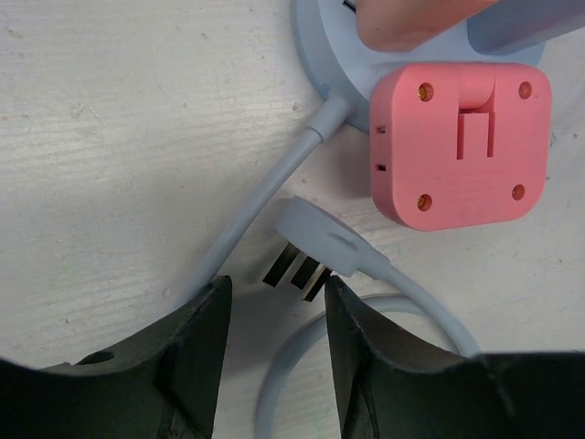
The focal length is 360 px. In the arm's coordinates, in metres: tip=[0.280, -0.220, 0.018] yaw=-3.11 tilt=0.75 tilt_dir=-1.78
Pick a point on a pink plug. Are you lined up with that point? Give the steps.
Pink plug: pixel (460, 132)
Going straight down, the gripper lands at: (278, 281)
Gap right in the picture ≈ 0.055 m
Gap up in the picture ≈ 0.058 m
Picture right, in the arm's axes = (cos(yaw), sin(yaw)) = (cos(-3.11), sin(-3.11)) = (-1.000, -0.032)
Picture up, in the arm's axes = (-sin(yaw), cos(yaw)) = (0.032, -1.000)
Move = gap right × picture right + gap up × picture up = 0.055 × (-1.000, -0.032) + 0.058 × (0.032, -1.000) = (-0.053, -0.060) m
Target = tip + move = (0.280, -0.220) + (-0.053, -0.060) = (0.227, -0.280) m
Distance to move = √((-0.053)² + (-0.060)²) = 0.080 m
Lined up (within 0.02 m)? 0.080 ≥ 0.02, so no
